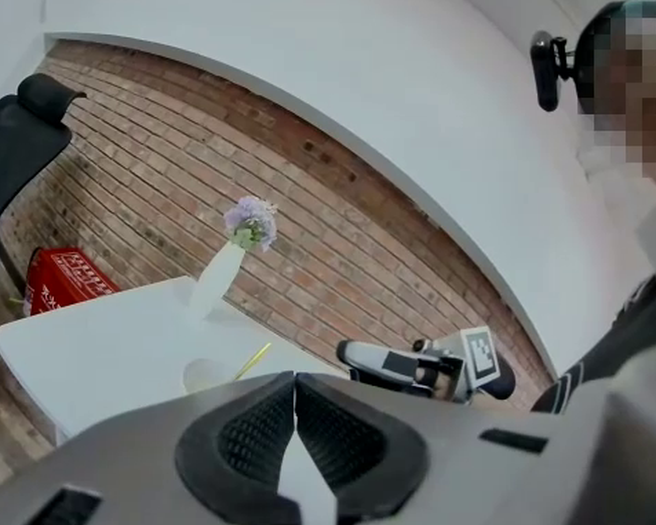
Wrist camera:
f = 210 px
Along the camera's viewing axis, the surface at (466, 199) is 27.2 in out.
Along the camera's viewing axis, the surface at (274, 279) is 27.6 in out.
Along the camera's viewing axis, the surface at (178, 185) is 24.0 in out.
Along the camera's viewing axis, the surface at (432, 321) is 33.6 in out.
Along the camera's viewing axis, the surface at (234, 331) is 20.8 in out.
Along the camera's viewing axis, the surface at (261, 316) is 27.5 in out.
